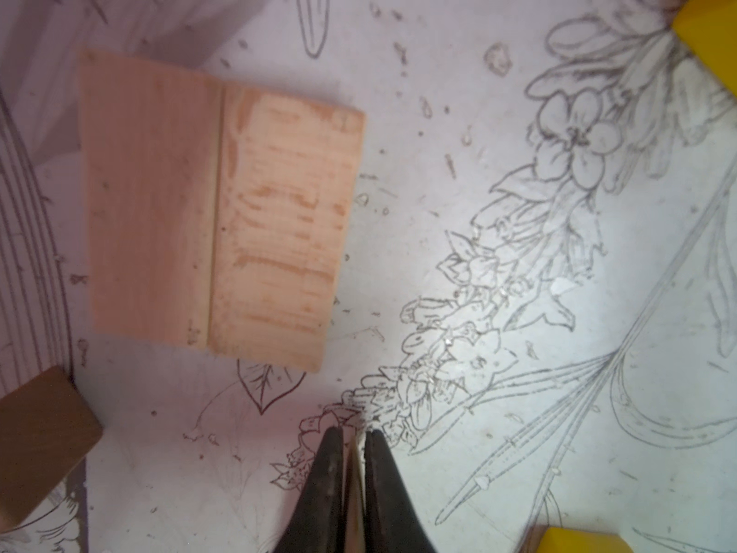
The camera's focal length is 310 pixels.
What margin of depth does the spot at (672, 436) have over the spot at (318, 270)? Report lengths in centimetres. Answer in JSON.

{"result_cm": 3.5}

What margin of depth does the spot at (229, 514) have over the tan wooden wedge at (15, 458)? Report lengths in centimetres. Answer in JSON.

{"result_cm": 3.6}

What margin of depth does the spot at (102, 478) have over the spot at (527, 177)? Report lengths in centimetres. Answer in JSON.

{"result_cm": 2.8}

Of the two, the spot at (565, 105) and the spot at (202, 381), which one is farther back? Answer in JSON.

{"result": "spot at (202, 381)"}

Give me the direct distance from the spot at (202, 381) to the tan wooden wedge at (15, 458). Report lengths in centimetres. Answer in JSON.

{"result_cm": 4.6}

